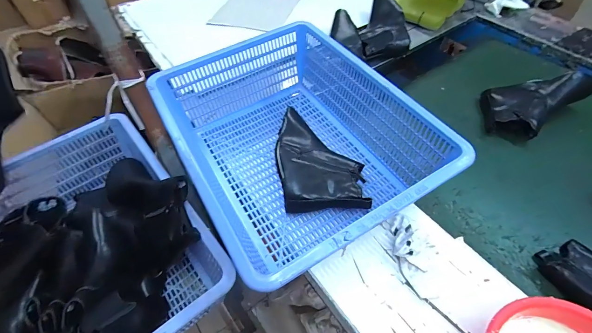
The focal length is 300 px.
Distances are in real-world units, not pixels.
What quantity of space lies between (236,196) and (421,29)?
2.719ft

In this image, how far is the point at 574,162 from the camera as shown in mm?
777

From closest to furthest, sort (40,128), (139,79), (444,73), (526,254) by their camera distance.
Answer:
(139,79)
(526,254)
(444,73)
(40,128)

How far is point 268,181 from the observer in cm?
59.5

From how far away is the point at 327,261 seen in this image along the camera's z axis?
495 mm

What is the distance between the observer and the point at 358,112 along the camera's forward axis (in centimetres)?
61.3

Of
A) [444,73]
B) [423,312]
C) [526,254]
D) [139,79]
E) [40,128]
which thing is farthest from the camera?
[40,128]

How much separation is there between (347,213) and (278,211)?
12.7 cm

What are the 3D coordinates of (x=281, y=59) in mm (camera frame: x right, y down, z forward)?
(-35, -256, 715)

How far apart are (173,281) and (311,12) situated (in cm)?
88.8

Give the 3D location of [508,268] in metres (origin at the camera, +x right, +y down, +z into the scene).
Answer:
(0.369, 0.178, 0.523)

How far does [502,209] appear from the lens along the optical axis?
60.0cm

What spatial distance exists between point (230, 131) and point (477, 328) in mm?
573

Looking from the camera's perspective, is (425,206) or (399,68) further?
(399,68)

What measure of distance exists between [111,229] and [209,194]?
250 mm

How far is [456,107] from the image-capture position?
31.45 inches

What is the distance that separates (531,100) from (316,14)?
650 mm

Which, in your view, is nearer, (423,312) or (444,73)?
(423,312)

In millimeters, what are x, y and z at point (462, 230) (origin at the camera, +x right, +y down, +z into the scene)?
(313, 121, 565)

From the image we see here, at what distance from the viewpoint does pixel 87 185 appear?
643mm

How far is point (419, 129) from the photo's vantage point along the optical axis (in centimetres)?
49.5

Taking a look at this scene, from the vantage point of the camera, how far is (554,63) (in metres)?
0.890
